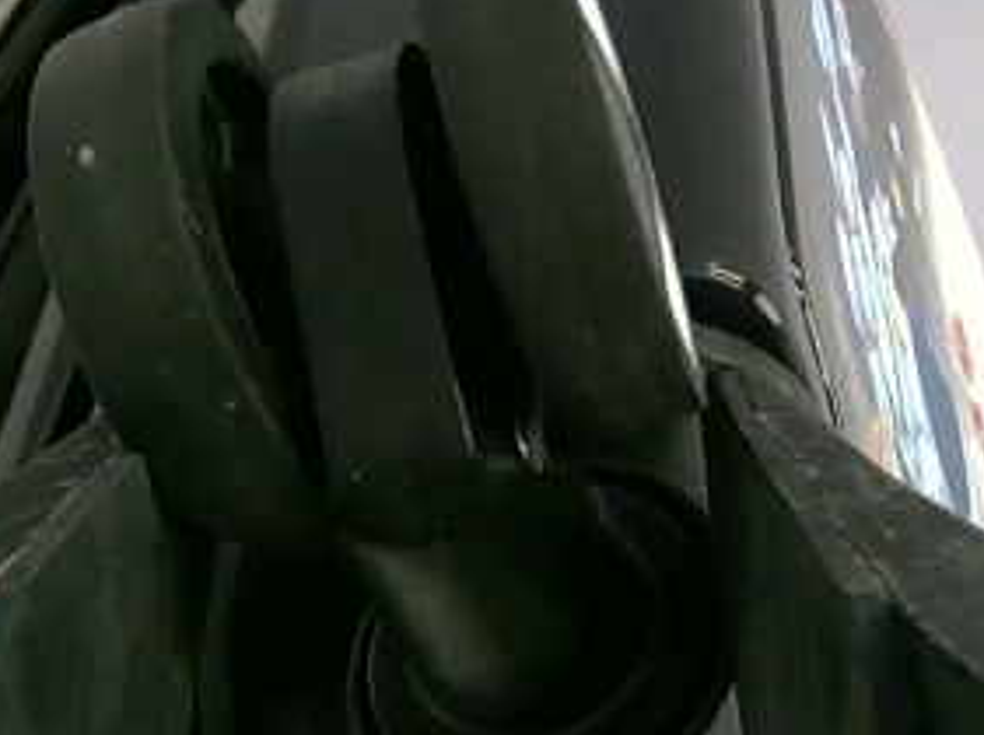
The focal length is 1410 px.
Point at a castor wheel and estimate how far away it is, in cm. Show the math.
Location: (551, 148)
Endpoints: (463, 190), (640, 132)
Apparent size = √((640 - 463)² + (190 - 132)²) = 186 px
Real size ≈ 1.6 cm
Depth = focal length · real size / apparent size = 1410 · 1.6 / 186 = 12.1 cm
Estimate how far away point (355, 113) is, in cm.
12.6
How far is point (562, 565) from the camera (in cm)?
13.6
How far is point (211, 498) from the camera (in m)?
0.122
